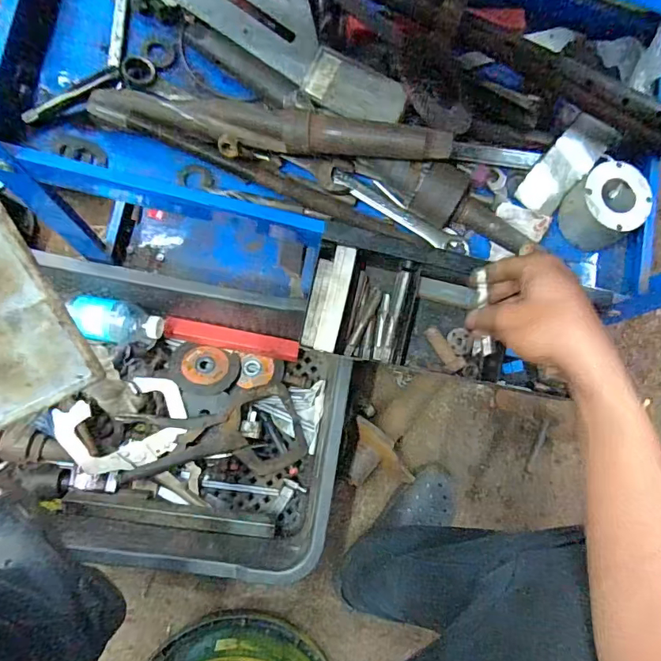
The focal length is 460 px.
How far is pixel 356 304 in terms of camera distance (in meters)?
0.49

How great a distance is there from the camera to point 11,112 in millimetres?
466

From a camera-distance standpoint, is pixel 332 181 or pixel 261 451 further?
pixel 261 451

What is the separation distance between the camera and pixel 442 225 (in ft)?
1.54

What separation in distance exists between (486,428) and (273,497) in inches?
15.78

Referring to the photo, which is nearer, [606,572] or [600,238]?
[606,572]

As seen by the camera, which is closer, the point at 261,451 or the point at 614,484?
the point at 614,484

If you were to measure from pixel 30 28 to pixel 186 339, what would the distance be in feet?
1.26

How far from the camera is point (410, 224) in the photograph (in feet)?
1.60

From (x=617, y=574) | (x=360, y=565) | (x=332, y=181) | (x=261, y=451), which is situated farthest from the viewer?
(x=261, y=451)

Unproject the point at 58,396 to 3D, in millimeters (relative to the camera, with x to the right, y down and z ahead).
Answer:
(-109, 28, 198)

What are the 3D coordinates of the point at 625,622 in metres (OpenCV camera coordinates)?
(0.188, 0.186, 0.258)

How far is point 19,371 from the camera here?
188mm

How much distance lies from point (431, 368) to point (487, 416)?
0.39 m

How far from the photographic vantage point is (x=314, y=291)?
46.3cm

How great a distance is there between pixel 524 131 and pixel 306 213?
251 mm

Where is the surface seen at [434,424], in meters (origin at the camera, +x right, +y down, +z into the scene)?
(0.190, 0.170, 0.810)

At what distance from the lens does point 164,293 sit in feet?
2.45

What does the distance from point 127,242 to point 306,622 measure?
666mm

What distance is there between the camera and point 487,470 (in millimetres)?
805

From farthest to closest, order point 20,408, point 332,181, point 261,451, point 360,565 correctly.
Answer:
point 261,451
point 360,565
point 332,181
point 20,408

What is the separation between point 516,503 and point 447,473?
0.16m

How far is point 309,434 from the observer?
2.458 feet
